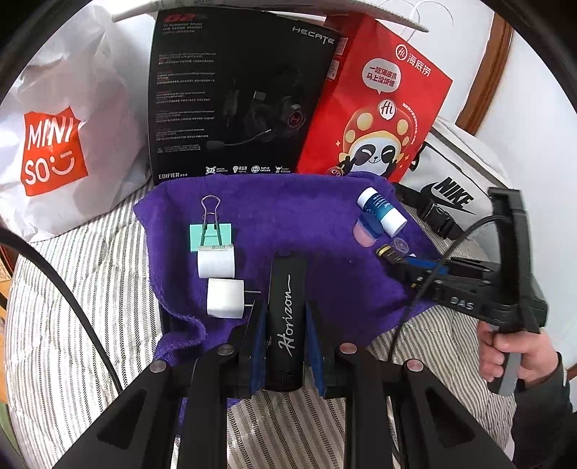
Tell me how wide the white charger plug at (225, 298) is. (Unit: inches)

about 1.1 in

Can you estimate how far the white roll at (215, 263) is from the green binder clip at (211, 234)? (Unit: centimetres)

about 4.1 cm

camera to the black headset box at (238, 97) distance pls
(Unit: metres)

about 0.205 m

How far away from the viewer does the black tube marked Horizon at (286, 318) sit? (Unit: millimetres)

about 115 mm

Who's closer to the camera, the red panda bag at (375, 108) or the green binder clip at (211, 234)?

the green binder clip

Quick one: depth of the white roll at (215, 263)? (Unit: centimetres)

about 17.5 cm

